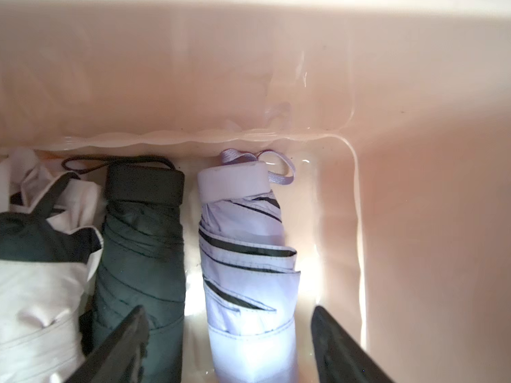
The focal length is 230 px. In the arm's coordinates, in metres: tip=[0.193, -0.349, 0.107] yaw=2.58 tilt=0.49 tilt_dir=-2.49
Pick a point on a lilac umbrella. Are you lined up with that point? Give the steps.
Lilac umbrella: pixel (244, 254)
Spot straight below the gripper: (211, 267)
Error right in the picture ≈ 0.022 m
Error up in the picture ≈ 0.009 m
Picture right, in the arm's axes = (cos(yaw), sin(yaw)) = (cos(2.58), sin(2.58)) = (-0.846, 0.533)
Picture up, in the arm's axes = (-sin(yaw), cos(yaw)) = (-0.533, -0.846)
Move = error right × picture right + error up × picture up = 0.022 × (-0.846, 0.533) + 0.009 × (-0.533, -0.846) = (-0.023, 0.004) m
Target = tip + move = (0.193, -0.349) + (-0.023, 0.004) = (0.170, -0.345) m
Distance to move = √((-0.023)² + 0.004²) = 0.023 m
Lined up (within 0.02 m)? 0.023 ≥ 0.02, so no
